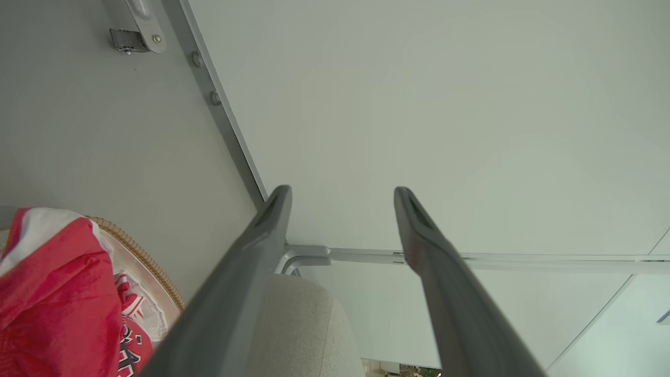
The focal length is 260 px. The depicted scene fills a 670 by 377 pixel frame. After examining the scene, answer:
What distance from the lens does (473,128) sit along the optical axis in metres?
0.563

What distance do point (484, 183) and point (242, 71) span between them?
64.8 centimetres

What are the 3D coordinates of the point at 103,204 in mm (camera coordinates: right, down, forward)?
(-401, 45, 425)

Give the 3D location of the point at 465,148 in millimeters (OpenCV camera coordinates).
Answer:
(302, -70, 598)

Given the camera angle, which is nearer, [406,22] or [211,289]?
[211,289]

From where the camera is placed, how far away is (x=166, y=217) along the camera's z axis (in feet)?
1.800

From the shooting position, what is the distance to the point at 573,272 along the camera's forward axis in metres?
0.773

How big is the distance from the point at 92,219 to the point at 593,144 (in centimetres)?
87.3

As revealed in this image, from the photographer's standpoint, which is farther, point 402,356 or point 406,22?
point 402,356

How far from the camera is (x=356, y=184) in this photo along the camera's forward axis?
72.6cm

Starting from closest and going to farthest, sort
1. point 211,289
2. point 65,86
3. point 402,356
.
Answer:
1. point 211,289
2. point 65,86
3. point 402,356

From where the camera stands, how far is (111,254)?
1.079ft

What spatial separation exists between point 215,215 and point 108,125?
33.3cm

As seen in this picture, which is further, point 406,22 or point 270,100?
point 270,100

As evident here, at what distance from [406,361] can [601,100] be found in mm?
1502

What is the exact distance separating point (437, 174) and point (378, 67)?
1.007 feet

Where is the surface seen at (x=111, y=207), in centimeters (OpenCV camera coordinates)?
(-39.8, 5.2, 43.7)

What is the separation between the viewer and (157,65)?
1.746ft

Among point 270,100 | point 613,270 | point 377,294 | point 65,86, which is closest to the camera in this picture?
point 65,86

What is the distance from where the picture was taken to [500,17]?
16.97 inches

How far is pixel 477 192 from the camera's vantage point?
666mm

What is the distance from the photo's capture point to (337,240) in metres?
0.894

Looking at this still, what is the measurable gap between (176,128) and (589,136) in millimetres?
899
